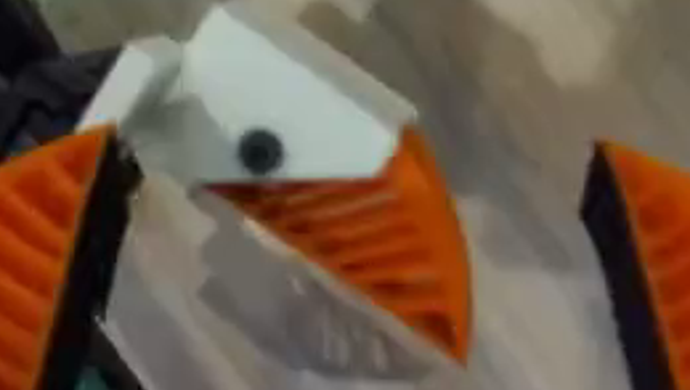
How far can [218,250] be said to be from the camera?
42.9cm

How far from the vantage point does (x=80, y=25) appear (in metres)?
0.418

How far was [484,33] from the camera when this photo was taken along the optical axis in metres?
0.369

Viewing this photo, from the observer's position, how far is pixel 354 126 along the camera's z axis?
0.696 feet

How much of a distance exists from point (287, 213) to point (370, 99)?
0.038m

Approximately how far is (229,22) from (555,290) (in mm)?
224

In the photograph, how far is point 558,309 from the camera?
0.392 metres

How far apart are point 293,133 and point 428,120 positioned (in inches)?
6.87

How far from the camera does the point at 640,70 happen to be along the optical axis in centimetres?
35.6

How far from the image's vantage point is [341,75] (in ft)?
0.715

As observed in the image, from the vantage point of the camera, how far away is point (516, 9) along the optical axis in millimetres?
363

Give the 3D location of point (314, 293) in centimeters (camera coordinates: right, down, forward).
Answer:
(-1.3, 4.2, 42.1)

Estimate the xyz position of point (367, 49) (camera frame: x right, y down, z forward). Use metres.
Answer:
(0.009, -0.058, 0.383)

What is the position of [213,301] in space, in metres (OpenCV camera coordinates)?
(-0.059, 0.047, 0.437)

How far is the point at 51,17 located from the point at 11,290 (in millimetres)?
305

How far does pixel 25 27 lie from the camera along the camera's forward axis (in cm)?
41.3
